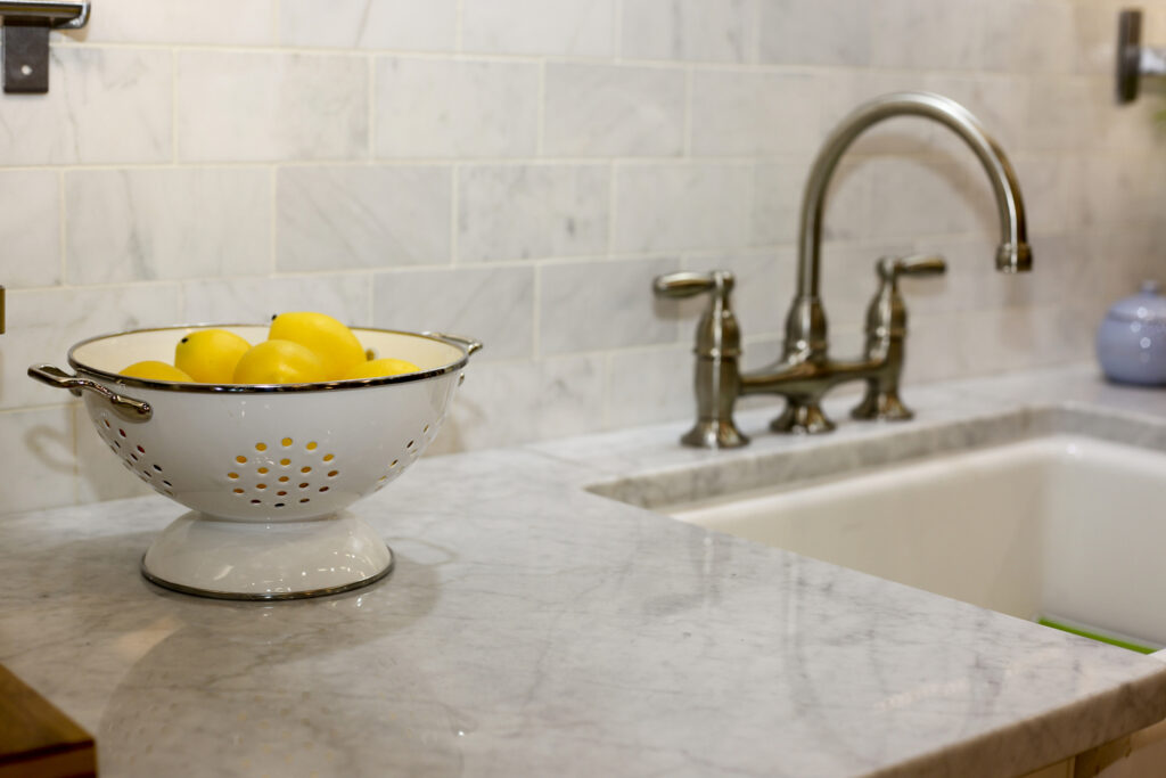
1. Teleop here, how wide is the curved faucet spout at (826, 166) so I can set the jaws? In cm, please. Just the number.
19.4
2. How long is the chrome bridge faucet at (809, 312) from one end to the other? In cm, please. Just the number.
37.3
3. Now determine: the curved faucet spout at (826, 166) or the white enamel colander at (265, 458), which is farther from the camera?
curved faucet spout
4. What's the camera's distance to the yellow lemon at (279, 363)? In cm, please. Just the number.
128.1
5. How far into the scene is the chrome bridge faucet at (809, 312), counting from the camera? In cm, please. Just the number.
183.8
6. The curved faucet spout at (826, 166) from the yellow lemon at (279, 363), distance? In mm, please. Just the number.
704
